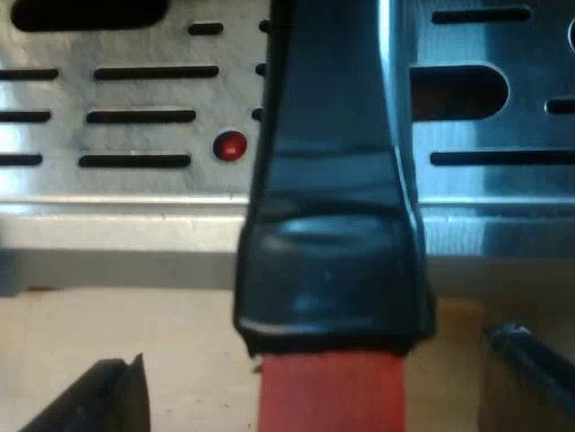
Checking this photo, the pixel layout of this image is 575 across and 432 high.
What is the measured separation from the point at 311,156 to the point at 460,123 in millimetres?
120

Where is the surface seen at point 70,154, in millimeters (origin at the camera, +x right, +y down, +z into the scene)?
(-69, -20, 223)

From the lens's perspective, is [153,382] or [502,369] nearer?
[502,369]

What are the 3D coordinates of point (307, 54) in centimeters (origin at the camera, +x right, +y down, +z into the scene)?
(0.3, -2.3, 10.1)

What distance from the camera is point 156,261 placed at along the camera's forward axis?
219mm

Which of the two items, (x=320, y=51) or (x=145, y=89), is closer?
(x=320, y=51)

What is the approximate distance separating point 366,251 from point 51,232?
0.153 m

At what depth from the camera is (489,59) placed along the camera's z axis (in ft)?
0.688

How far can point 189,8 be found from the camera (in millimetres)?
235

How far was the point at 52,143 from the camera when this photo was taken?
0.225 m

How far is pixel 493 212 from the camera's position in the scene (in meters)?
0.194

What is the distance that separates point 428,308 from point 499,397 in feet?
0.080

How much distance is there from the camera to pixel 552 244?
191mm

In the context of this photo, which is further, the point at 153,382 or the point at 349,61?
the point at 153,382

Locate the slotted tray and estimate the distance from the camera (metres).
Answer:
(93, 122), 0.226 metres

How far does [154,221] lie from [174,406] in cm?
7.6

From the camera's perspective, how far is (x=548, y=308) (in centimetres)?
21.9

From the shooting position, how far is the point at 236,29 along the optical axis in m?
0.229
